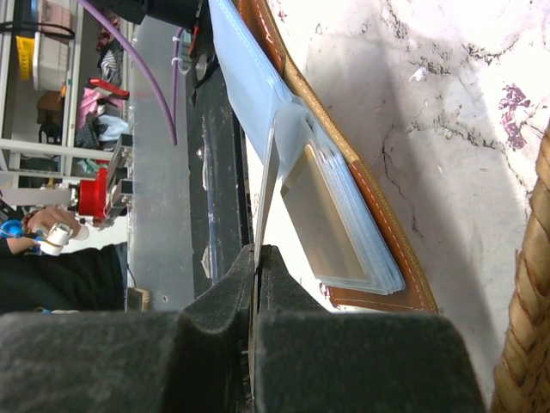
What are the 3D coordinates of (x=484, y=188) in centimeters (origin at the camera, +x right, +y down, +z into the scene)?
(8.3, -0.8, 13.4)

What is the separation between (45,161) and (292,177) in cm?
252.7

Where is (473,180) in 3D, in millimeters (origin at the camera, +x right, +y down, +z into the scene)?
(81, -12, 138)

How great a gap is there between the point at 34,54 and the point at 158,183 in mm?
1893

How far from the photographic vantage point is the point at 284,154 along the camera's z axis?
135 millimetres

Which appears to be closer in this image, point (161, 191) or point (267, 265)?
point (267, 265)

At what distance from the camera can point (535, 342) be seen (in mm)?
75

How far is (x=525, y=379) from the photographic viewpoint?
7.8cm

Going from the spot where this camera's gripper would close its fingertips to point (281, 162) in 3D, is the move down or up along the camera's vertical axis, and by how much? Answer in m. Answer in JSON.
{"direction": "up", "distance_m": 0.039}

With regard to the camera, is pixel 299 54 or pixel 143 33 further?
pixel 143 33

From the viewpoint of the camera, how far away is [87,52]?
2.075 meters

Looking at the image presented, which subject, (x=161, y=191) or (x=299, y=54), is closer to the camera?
(x=299, y=54)

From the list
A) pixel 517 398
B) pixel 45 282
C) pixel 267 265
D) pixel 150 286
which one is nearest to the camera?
pixel 517 398

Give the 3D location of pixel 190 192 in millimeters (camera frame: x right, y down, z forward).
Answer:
(-112, -21, 431)

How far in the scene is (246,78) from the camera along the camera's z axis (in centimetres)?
13.8

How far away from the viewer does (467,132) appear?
140 millimetres

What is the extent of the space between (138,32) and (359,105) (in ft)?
2.627

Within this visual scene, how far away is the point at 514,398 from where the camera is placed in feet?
0.257

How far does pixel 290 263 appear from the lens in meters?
0.245

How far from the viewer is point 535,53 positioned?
4.77 inches

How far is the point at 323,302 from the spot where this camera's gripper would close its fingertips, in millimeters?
83

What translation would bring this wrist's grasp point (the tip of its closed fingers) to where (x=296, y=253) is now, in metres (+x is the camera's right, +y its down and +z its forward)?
(0.019, 0.012, 0.091)

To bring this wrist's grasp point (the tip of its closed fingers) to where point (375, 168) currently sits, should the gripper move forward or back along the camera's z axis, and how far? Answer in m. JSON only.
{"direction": "forward", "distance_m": 0.033}

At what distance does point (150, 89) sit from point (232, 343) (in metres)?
0.706

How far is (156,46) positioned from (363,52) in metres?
0.563

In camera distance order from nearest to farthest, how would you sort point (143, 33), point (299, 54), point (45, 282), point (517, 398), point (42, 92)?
point (517, 398) → point (299, 54) → point (143, 33) → point (45, 282) → point (42, 92)

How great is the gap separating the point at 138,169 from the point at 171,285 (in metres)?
0.337
